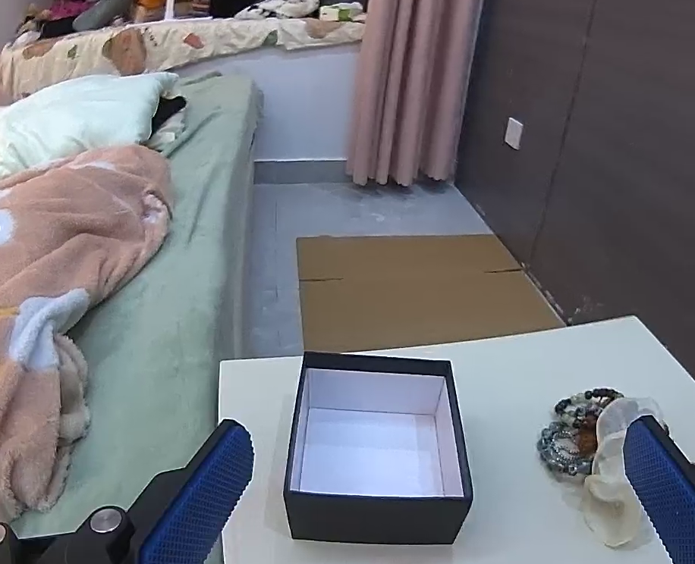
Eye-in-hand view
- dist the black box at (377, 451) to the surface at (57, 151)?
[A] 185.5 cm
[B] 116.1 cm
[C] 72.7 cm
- C
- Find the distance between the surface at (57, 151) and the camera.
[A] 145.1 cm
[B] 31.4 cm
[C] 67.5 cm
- C
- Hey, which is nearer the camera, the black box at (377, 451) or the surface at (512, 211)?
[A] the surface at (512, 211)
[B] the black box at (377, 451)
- B
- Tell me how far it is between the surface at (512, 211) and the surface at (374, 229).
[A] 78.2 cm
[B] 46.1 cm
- B
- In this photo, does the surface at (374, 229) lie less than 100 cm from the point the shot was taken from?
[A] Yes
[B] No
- B
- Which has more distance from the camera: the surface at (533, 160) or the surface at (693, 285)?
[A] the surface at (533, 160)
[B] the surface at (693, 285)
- A
